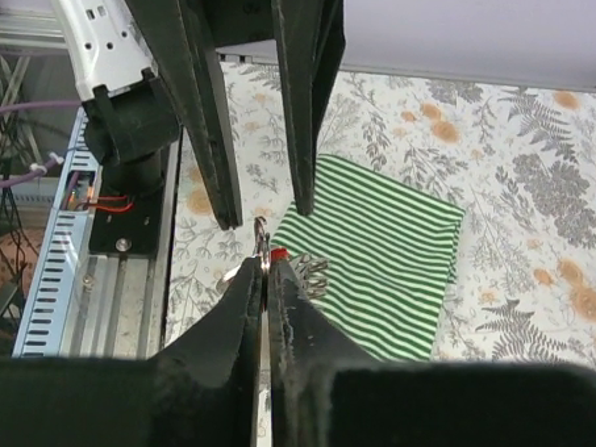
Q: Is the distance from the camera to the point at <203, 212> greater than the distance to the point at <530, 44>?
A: No
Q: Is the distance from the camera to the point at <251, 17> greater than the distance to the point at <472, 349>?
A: No
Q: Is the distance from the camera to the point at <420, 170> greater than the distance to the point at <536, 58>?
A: No
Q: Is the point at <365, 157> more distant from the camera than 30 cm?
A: Yes
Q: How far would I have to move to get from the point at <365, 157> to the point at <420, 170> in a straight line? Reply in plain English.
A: Approximately 7 cm.
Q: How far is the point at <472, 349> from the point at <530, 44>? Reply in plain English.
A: Around 54 cm.
